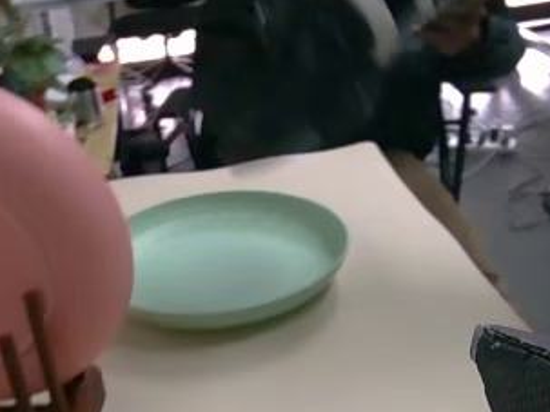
> Find the distance between the point at [82, 325] and the camera. In cm, please. A rough figure will do. Answer in JSON.
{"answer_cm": 34}
> Please tell me the depth of the point at [102, 311] as seen from the camera. In cm, please. A rough figure will do. Answer in JSON.
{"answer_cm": 34}
> Say which is more distant from the camera: the point at [68, 302] or the point at [264, 211]. Answer in JSON.
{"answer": "point at [264, 211]"}
> Calculate the distance from the point at [68, 302] to the point at [35, 336]. In cm, please. A rough figure will do. Answer in JSON.
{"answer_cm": 2}
> Could you check which is nearer to the camera, the point at [255, 189] or the point at [35, 336]? Answer in JSON.
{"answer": "point at [35, 336]"}
> the depth at the point at [422, 291]? In cm, please. A rough figure will do. Answer in JSON.
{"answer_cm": 49}
> How far do you reckon the point at [422, 291] is from the point at [82, 325]? In cm, please. A rough figure will do. Answer in JSON.
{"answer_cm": 24}
